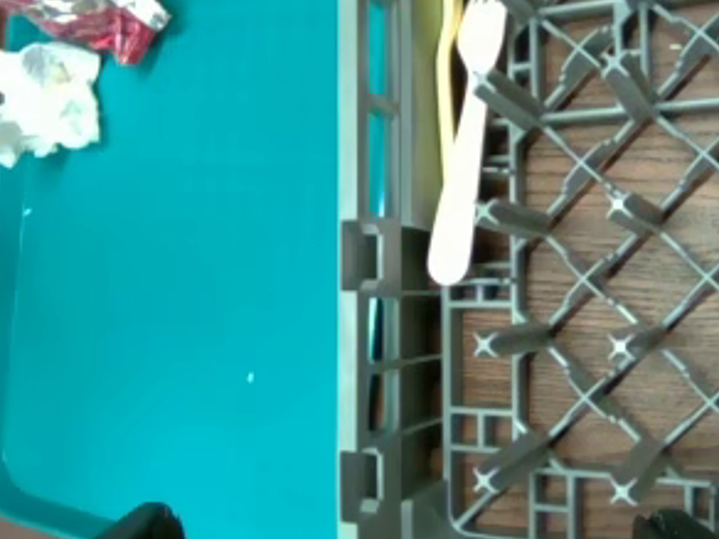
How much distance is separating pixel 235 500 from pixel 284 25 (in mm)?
281

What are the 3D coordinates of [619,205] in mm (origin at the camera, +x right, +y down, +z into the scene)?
(111, -27, 334)

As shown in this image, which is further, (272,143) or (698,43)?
(272,143)

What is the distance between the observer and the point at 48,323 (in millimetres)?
556

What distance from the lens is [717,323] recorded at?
0.348 meters

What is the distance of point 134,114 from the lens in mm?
525

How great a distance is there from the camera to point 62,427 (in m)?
0.546

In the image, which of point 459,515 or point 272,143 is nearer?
point 459,515

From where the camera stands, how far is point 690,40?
1.153 feet

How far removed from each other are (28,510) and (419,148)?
373 mm

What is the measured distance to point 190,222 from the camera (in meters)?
0.499

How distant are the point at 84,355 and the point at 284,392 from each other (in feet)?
0.518

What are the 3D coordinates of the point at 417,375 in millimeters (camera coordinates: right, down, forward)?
(28, 49, 375)

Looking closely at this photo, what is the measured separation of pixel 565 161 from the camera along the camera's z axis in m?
0.382

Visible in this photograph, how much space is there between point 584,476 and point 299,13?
0.299m

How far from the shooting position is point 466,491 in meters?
0.398

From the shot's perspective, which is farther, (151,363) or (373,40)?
(151,363)

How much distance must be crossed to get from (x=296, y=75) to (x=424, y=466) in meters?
0.233

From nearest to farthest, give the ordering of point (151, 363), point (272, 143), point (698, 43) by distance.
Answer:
point (698, 43), point (272, 143), point (151, 363)

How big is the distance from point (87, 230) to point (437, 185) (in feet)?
0.885

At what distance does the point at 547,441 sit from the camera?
14.48 inches

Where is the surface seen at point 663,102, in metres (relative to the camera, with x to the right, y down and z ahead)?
(0.139, -0.076, 0.355)

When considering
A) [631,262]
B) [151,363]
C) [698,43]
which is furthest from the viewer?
[151,363]
